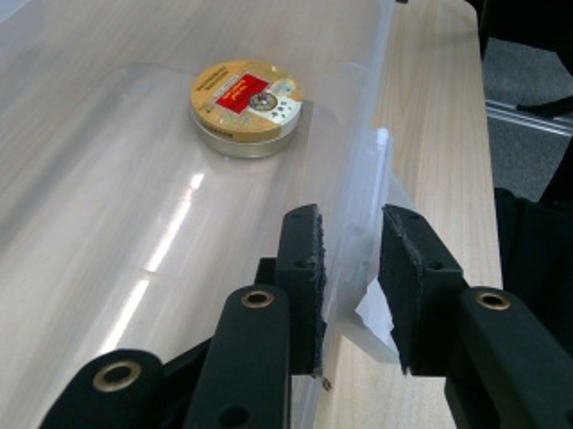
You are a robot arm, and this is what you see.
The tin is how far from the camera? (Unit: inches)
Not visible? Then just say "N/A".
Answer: 9.5
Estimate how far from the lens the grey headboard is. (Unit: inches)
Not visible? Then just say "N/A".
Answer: N/A
